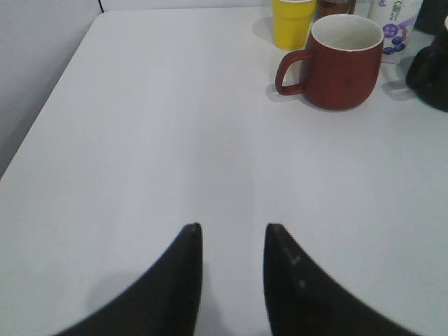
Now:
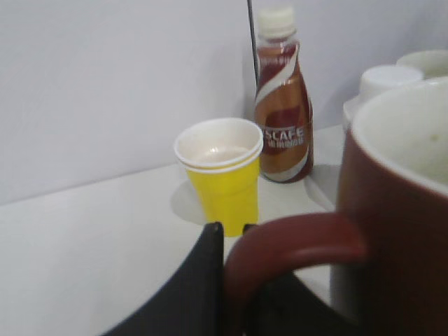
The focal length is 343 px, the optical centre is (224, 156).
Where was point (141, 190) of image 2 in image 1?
[234, 17]
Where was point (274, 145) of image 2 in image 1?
[328, 1]
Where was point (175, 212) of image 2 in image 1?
[254, 33]
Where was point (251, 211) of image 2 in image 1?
[302, 36]
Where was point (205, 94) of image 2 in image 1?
out of view
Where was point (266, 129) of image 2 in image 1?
out of view
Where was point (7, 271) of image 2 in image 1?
[157, 42]
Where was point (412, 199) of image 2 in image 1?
on the gripper
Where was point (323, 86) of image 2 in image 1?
out of view
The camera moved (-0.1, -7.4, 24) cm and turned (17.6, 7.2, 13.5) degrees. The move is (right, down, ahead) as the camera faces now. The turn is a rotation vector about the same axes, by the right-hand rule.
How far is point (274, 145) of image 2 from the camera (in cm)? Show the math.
Match in image 1: (328, 1)
Lens distortion: small
Corrected for the turn = (328, 1) rotated by (-17.6, -7.2, -13.5) degrees = (253, 104)
Parallax in y = 104 − 145 = -41 px
Pixels from centre = 104 − 156 = -52 px
Depth = (focal length × move down − pixels from centre × move ahead) ÷ parallax = (343 × (-7.4) − (-52) × 24) ÷ (-41) = (-2538.2 − (-1248)) ÷ (-41) = -1290.2 ÷ (-41) = 31.5 cm
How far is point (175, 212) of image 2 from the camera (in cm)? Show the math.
Match in image 1: (254, 33)
Lens distortion: small
Corrected for the turn = (254, 33) rotated by (-17.6, -7.2, -13.5) degrees = (195, 144)
Parallax in y = 144 − 212 = -68 px
Pixels from centre = 144 − 156 = -12 px
Depth = (focal length × move down − pixels from centre × move ahead) ÷ parallax = (343 × (-7.4) − (-12) × 24) ÷ (-68) = (-2538.2 − (-288)) ÷ (-68) = -2250.2 ÷ (-68) = 33.1 cm
